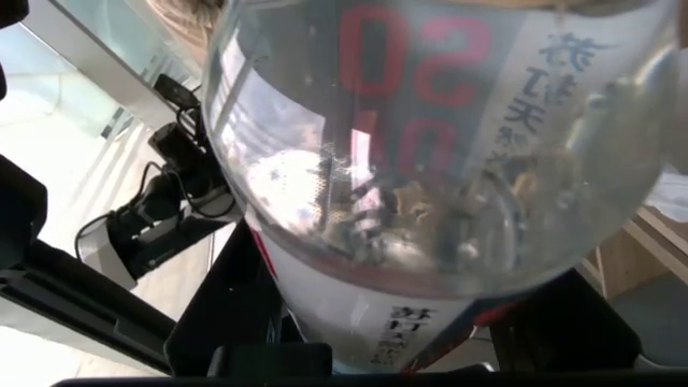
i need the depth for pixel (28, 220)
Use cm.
About 21.5 centimetres.

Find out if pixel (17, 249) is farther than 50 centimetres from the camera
No.

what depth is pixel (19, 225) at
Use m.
About 0.211 metres.

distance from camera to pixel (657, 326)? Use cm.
About 93.0 centimetres.

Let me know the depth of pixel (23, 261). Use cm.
About 22.4 centimetres.

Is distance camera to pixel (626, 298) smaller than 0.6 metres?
No.

